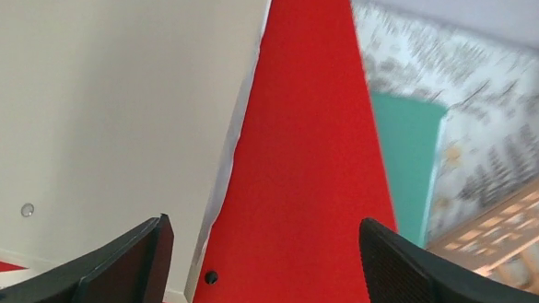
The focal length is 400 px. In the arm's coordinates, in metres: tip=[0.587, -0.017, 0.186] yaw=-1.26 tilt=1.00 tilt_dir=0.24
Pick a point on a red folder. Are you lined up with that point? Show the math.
Red folder: at (309, 177)
Where the gripper would land if it went straight down: (250, 221)
Offset right in the image ≈ 0.035 m
Offset up in the image ≈ 0.027 m
Image right, in the arm's axes = (cos(yaw), sin(yaw)) = (cos(-1.26), sin(-1.26)) = (0.306, -0.952)
Image up, in the arm's axes = (-sin(yaw), cos(yaw)) = (0.952, 0.306)
Move = offset right · image right + offset up · image up = 0.035 · (0.306, -0.952) + 0.027 · (0.952, 0.306) = (0.036, -0.025) m
New position = tip + move = (0.587, -0.017) + (0.036, -0.025) = (0.623, -0.042) m
Distance to move = √(0.036² + (-0.025)²) = 0.044 m
Lined up (within 0.02 m)? 0.044 ≥ 0.02, so no
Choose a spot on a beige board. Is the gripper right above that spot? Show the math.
Beige board: at (67, 56)
Where the gripper would land if it went straight down: (250, 221)
Offset right in the image ≈ -0.125 m
Offset up in the image ≈ 0.112 m
Image right, in the arm's axes = (cos(yaw), sin(yaw)) = (cos(-1.26), sin(-1.26)) = (0.306, -0.952)
Image up, in the arm's axes = (-sin(yaw), cos(yaw)) = (0.952, 0.306)
Move = offset right · image right + offset up · image up = -0.125 · (0.306, -0.952) + 0.112 · (0.952, 0.306) = (0.068, 0.153) m
New position = tip + move = (0.587, -0.017) + (0.068, 0.153) = (0.655, 0.136) m
Distance to move = √(0.068² + 0.153²) = 0.167 m
Lined up (within 0.02 m)? 0.167 ≥ 0.02, so no
